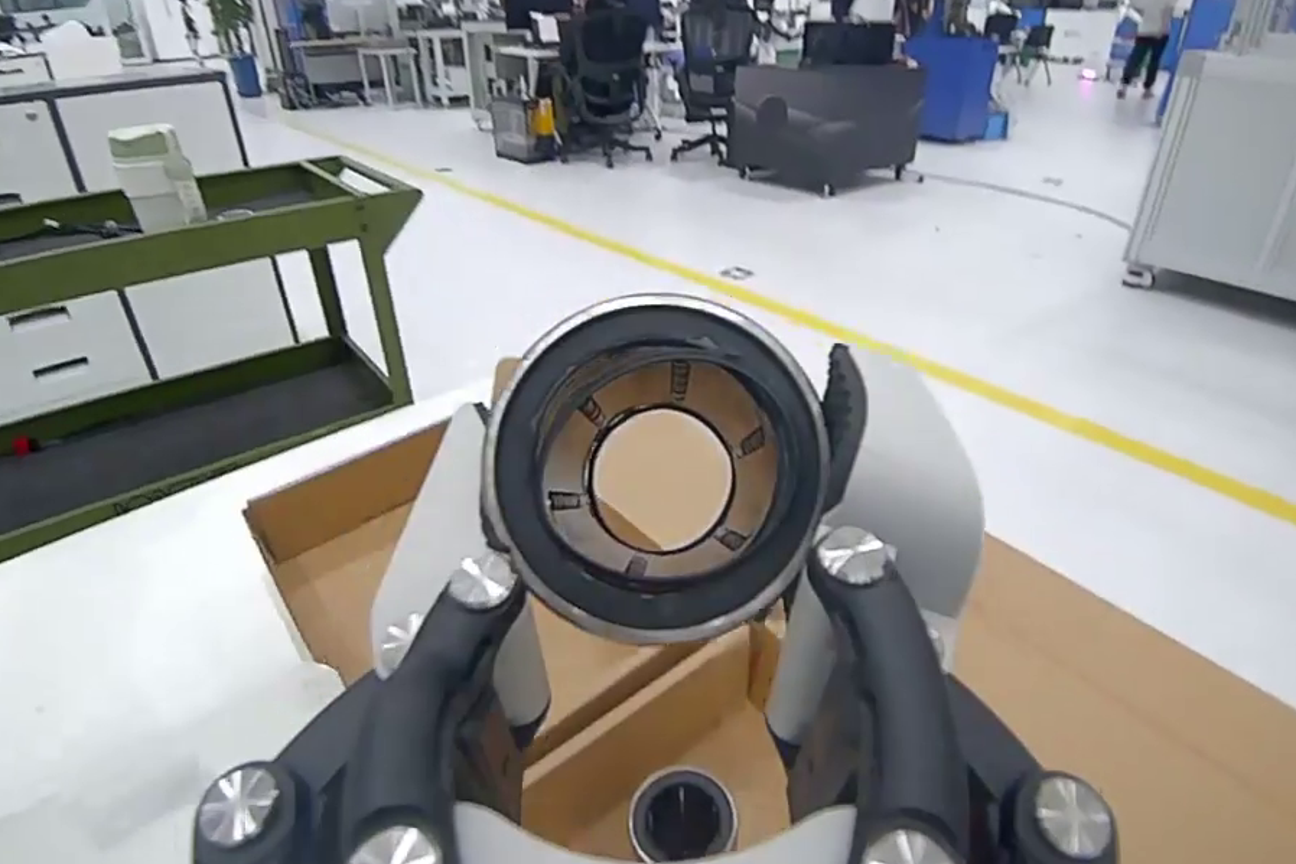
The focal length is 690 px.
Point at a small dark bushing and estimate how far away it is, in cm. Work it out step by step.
Location: (680, 812)
Opposite edges: (630, 819), (734, 811)
Apparent span = √((734 - 630)² + (819 - 811)²) = 104 px
Physical span ≈ 5.0 cm
Distance from the camera = focal length · physical span / apparent span = 690 · 5.0 / 104 = 33.2 cm
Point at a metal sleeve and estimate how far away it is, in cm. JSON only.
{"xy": [657, 599], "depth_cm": 10.8}
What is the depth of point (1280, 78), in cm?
216.9
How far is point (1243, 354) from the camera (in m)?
2.212
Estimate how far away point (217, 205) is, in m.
1.055
